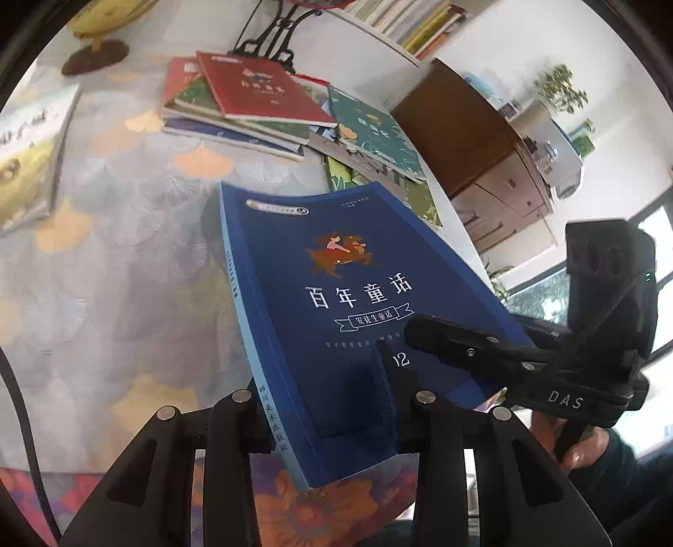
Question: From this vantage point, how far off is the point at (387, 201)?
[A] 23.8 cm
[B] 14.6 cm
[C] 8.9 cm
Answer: [A] 23.8 cm

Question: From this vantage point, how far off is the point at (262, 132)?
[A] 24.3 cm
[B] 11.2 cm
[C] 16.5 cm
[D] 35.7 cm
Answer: [A] 24.3 cm

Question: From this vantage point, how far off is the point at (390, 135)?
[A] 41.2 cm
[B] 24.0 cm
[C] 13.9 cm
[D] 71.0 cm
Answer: [A] 41.2 cm

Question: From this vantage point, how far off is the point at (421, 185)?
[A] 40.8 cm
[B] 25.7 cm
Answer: [A] 40.8 cm

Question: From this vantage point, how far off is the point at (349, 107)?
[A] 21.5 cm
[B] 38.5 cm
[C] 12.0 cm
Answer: [B] 38.5 cm

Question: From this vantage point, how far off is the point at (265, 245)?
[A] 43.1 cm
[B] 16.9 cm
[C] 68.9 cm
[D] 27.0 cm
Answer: [B] 16.9 cm

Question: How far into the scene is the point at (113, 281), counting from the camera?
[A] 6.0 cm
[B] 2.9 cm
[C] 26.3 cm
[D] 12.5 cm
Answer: [D] 12.5 cm

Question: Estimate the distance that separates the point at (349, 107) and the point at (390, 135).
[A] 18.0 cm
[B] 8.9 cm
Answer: [B] 8.9 cm

